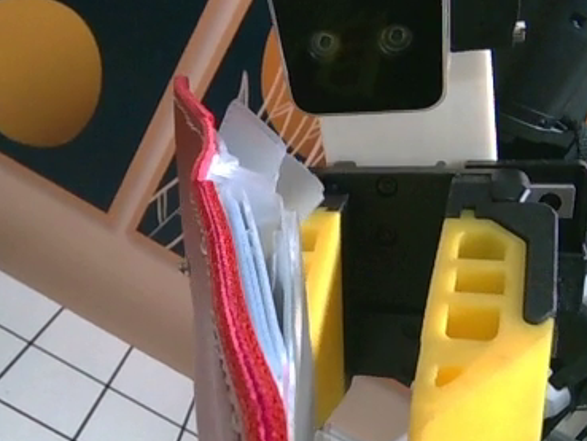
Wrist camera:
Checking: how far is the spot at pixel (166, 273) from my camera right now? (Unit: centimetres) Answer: Roughly 82.1 cm
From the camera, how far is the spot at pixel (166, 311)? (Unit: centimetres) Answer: Roughly 83.7 cm
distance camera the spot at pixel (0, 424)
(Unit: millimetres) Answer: Roughly 567 mm
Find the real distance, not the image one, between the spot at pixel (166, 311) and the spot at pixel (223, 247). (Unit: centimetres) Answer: Roughly 77.1 cm
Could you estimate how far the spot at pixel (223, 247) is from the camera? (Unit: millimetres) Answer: Roughly 92 mm
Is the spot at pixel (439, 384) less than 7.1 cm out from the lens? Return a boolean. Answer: False
